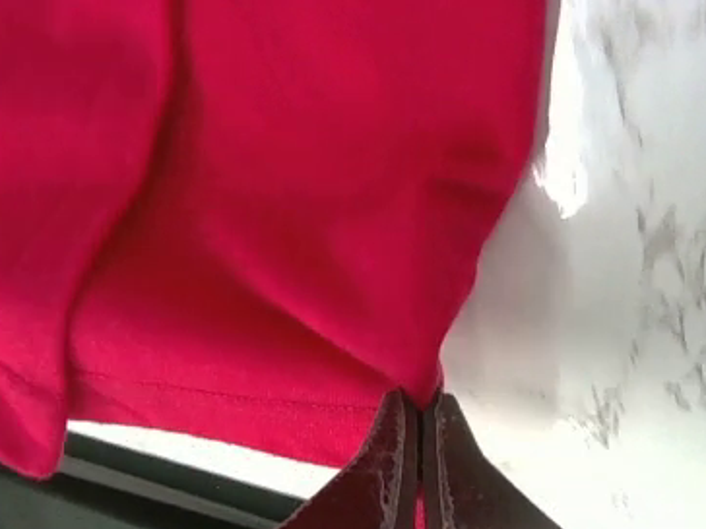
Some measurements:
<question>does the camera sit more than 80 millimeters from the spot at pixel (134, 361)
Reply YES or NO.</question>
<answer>YES.</answer>
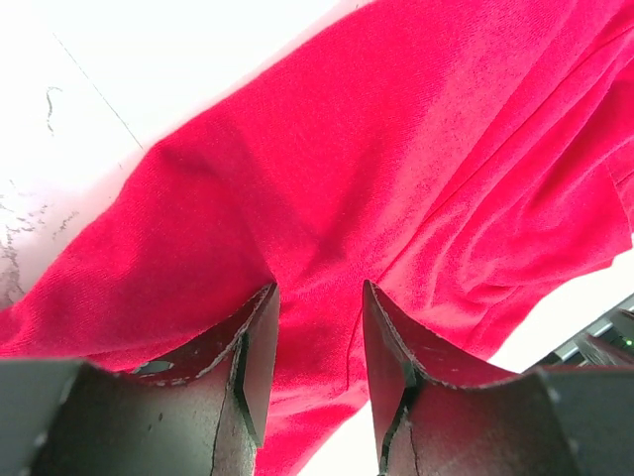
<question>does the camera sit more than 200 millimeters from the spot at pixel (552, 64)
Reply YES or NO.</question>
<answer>NO.</answer>
